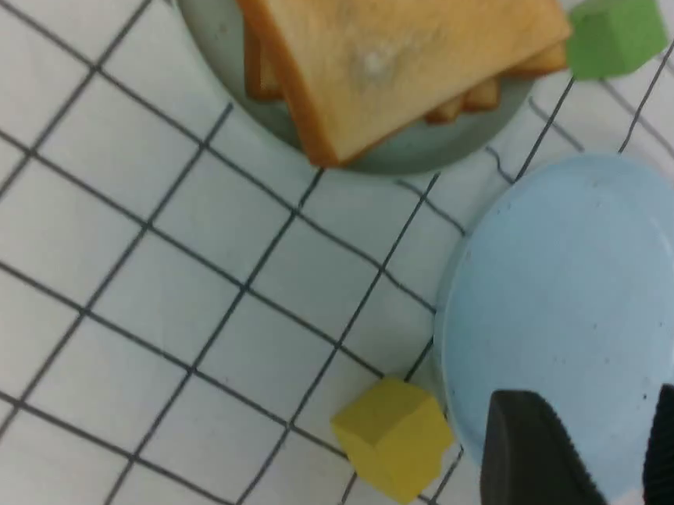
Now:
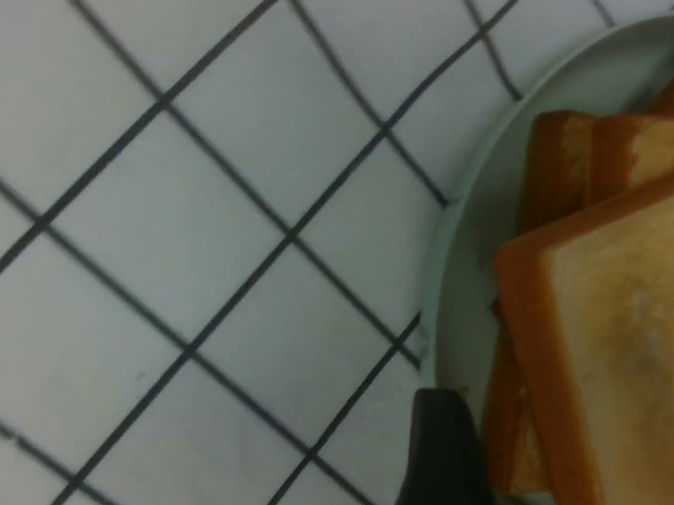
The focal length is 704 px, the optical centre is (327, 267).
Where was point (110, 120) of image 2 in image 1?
out of view
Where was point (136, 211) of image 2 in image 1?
out of view
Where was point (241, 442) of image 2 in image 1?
[23, 52]
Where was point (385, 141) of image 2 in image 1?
out of view
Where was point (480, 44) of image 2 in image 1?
out of view
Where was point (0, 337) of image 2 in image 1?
out of view
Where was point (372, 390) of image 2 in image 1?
[136, 19]
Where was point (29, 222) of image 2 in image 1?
out of view
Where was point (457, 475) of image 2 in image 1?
on the gripper
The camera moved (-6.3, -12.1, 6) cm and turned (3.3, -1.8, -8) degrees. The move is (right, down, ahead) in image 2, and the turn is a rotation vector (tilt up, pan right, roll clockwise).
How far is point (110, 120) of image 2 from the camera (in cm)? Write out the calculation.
In image 1: out of view, so can't triangulate
Estimated depth ≈ 17.0 cm
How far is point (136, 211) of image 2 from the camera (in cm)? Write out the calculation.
In image 1: out of view, so can't triangulate
Estimated depth ≈ 17.5 cm
